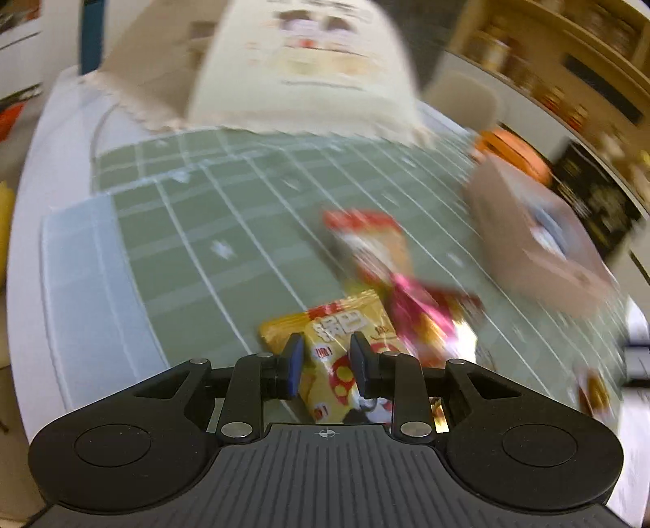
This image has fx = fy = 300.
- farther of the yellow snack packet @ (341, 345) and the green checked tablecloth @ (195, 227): the green checked tablecloth
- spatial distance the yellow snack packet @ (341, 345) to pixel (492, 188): 317 mm
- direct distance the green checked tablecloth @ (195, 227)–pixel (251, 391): 176 mm
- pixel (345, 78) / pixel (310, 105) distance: 71 mm
